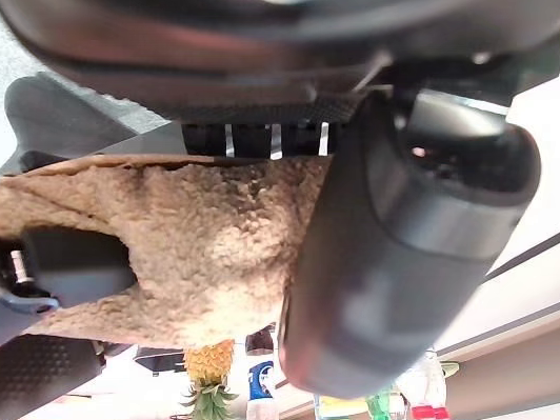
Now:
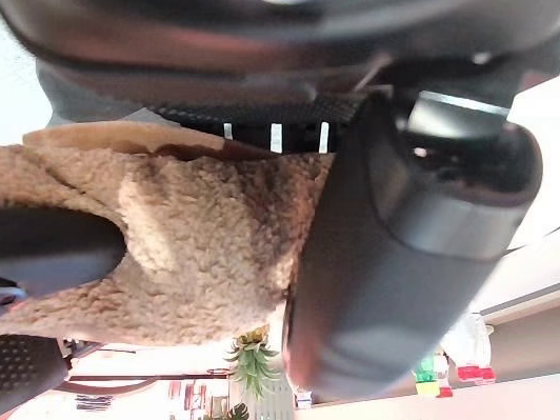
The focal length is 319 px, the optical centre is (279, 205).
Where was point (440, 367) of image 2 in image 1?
[397, 408]
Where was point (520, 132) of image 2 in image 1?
on the gripper
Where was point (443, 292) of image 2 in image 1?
on the gripper
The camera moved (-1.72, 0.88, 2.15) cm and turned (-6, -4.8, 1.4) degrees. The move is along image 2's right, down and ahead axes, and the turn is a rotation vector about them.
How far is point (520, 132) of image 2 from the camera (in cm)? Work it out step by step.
In image 1: it moves with the camera, so can't triangulate
Depth by eye ~ 6.0 cm
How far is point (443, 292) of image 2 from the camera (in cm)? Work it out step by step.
In image 1: it moves with the camera, so can't triangulate
Depth by eye ~ 6.3 cm
